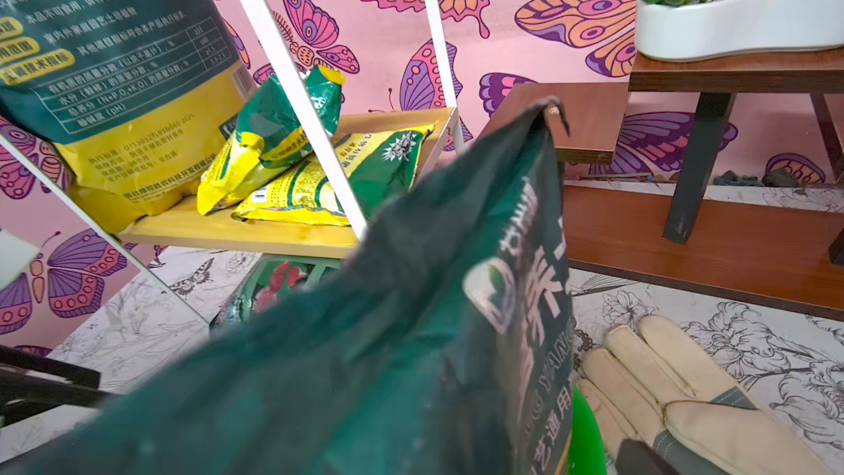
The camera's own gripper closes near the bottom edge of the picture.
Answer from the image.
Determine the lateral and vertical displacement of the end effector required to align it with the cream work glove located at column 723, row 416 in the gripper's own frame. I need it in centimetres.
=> Go 22.6 centimetres to the right and 15.7 centimetres down.
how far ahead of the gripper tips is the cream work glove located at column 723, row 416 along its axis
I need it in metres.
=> 0.155 metres forward.
